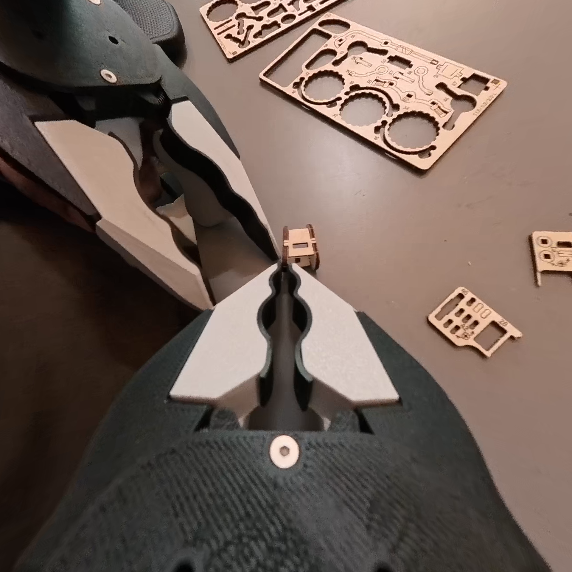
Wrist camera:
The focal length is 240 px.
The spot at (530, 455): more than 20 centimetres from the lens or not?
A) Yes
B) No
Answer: B
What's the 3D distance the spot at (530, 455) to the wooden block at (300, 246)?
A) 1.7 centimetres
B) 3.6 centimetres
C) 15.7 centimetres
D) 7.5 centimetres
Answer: C
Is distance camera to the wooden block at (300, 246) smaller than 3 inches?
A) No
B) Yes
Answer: A
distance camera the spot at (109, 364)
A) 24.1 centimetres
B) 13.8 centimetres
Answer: B
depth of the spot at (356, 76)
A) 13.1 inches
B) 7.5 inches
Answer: B
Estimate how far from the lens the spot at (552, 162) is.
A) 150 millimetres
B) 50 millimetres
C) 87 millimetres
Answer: A
